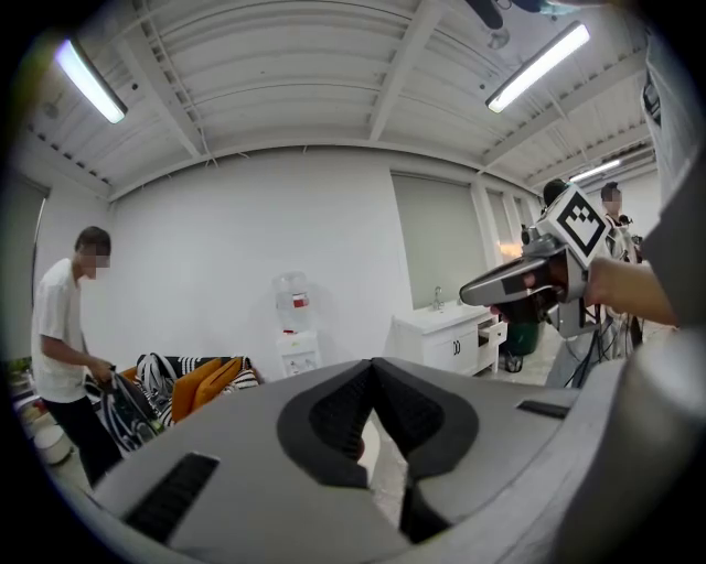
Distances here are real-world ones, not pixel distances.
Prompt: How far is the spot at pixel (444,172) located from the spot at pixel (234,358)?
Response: approximately 3.29 m

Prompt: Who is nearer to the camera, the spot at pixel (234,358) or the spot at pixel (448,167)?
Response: the spot at pixel (234,358)

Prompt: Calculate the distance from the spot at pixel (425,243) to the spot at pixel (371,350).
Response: approximately 1.35 m

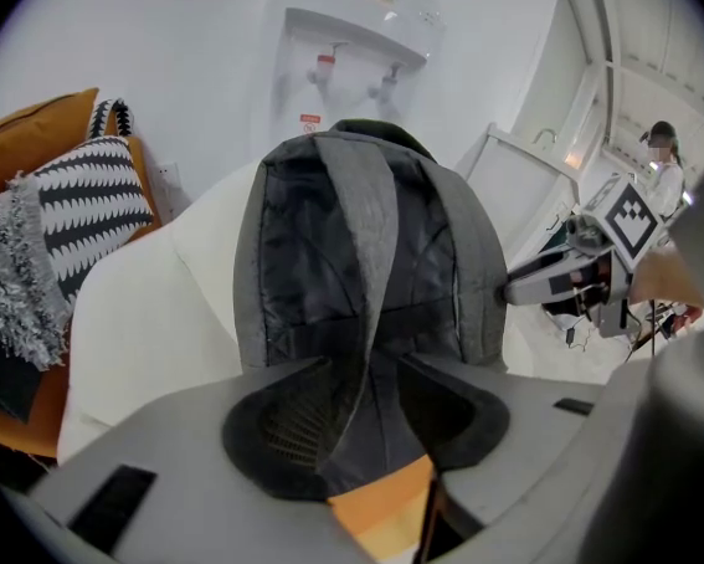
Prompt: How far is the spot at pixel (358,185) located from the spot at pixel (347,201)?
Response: approximately 0.02 m

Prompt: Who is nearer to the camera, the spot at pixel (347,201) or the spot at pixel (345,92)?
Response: the spot at pixel (347,201)

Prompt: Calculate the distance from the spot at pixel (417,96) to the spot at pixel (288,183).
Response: approximately 0.32 m

